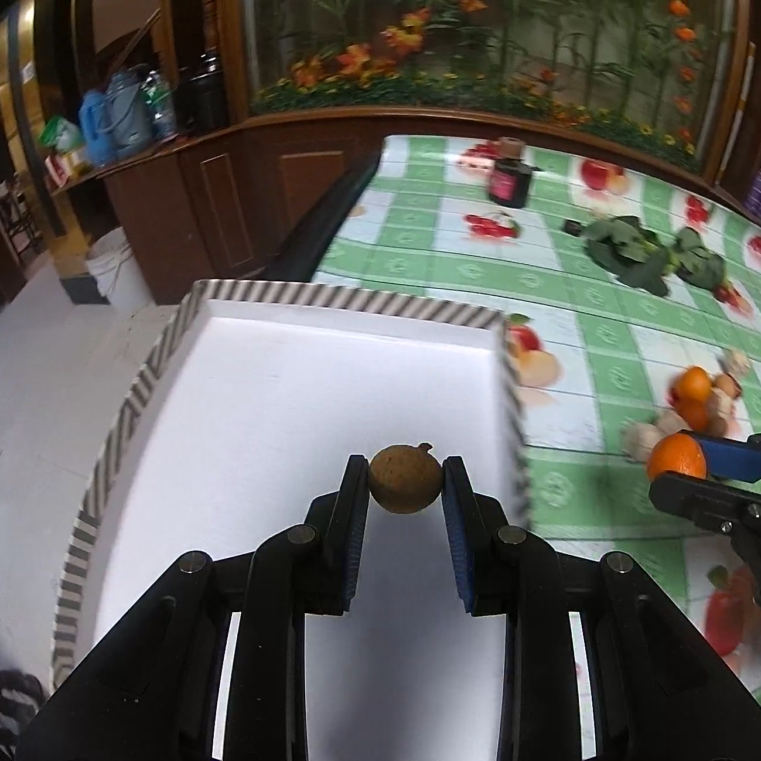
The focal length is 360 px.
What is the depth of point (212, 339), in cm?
23.9
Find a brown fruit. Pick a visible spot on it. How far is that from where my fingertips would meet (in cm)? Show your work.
Where the fingertips would meet: pixel (403, 476), depth ≈ 13.1 cm
Brown fruit: pixel (406, 479), depth ≈ 10.9 cm
Ahead = object depth − fingertip depth = 10.9 − 13.1 = -2.2 cm
Right of the fingertips ≈ 0.1 cm
Down from the fingertips ≈ -0.5 cm
Straight-line distance = √(ahead² + right² + down²) = √((-2.2)² + 0.1² + (-0.5)²) = 2.3 cm
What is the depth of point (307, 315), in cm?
25.1
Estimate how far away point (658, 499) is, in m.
0.117
